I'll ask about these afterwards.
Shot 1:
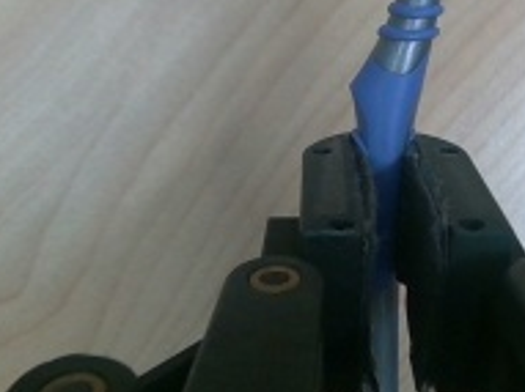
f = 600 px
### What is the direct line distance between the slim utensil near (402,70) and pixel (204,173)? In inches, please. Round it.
3 inches

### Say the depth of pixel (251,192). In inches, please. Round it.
6 inches

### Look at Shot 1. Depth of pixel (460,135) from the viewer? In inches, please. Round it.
6 inches

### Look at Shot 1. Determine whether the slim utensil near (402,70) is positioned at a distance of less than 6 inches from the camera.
yep

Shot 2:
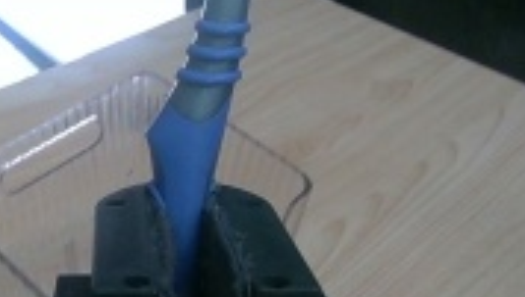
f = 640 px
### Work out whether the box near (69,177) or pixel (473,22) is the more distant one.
pixel (473,22)

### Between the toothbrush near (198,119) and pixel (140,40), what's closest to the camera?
the toothbrush near (198,119)

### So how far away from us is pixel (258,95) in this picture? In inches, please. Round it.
19 inches

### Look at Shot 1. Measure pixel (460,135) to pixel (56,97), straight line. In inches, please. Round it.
4 inches

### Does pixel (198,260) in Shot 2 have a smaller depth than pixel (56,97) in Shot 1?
yep

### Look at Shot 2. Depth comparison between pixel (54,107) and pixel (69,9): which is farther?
pixel (69,9)

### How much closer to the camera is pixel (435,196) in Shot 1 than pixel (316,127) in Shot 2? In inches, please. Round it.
15 inches

